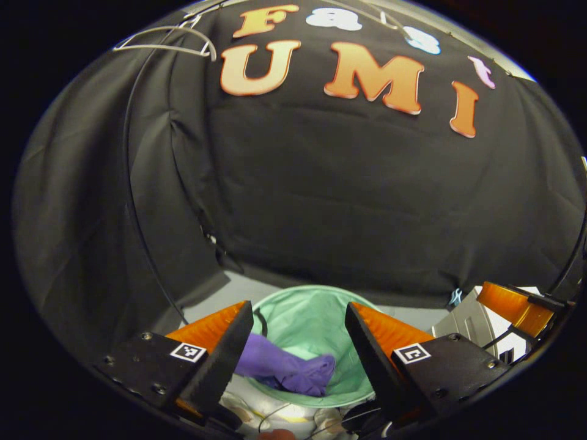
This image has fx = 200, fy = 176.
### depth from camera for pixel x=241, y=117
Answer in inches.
The depth is 25.1 in.

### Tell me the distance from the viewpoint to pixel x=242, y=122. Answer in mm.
I'd say 649 mm.

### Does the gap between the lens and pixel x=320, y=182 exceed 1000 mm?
no

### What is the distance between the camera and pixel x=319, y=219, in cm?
It's roughly 77.4 cm from the lens.

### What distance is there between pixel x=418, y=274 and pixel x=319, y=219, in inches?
I'd say 22.5 in.

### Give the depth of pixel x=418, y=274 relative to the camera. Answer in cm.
Its depth is about 76.0 cm.

